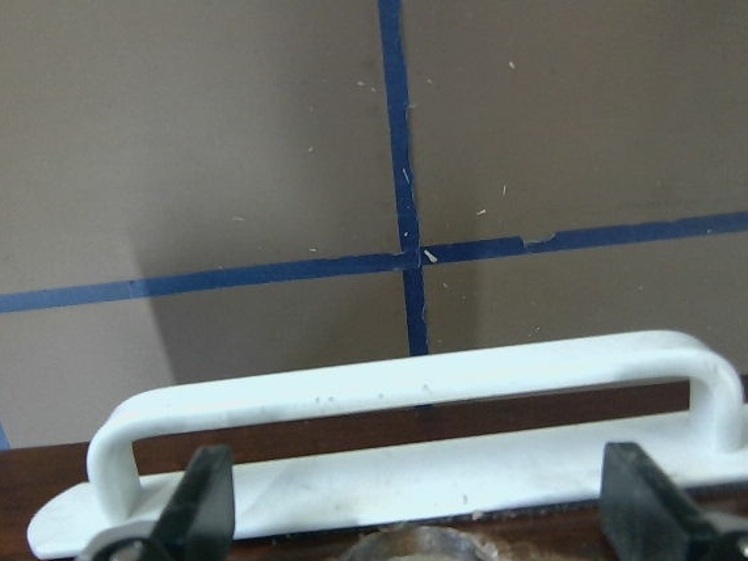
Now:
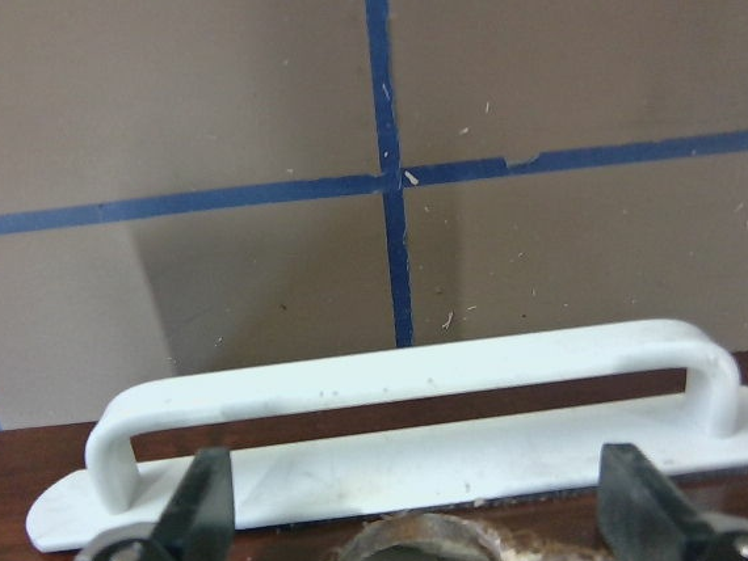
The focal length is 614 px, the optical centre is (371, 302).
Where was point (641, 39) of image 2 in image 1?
[653, 126]
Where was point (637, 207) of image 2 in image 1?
[653, 284]
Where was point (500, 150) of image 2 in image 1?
[517, 229]
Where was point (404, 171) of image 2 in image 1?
[424, 249]
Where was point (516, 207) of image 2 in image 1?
[533, 284]
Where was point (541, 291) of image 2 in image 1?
hidden
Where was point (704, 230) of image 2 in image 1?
[721, 305]
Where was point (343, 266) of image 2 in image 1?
[363, 340]
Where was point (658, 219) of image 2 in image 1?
[675, 295]
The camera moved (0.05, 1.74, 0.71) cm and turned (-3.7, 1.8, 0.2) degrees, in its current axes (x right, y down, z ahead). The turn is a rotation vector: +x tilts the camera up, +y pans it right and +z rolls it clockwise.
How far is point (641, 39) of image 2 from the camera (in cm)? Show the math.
Same point in image 1: (653, 126)
Lens distortion: small
Corrected for the turn = (653, 126) rotated by (3.7, -1.8, -0.2) degrees = (635, 84)
Parallax in y = 84 - 39 = 45 px
Pixels from centre = 84 - 302 = -218 px
Depth = (focal length · move down - pixels from centre · move ahead) / parallax = (614 · 1.74 - (-218) · 0.71) / 45 = (1068.36 - (-154.78)) / 45 = 1223.14 / 45 = 27.2 cm
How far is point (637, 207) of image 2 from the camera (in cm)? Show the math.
Same point in image 1: (653, 284)
Lens distortion: small
Corrected for the turn = (653, 284) rotated by (3.7, -1.8, -0.2) degrees = (631, 244)
Parallax in y = 244 - 207 = 37 px
Pixels from centre = 244 - 302 = -58 px
Depth = (focal length · move down - pixels from centre · move ahead) / parallax = (614 · 1.74 - (-58) · 0.71) / 37 = (1068.36 - (-41.18)) / 37 = 1109.54 / 37 = 30.0 cm
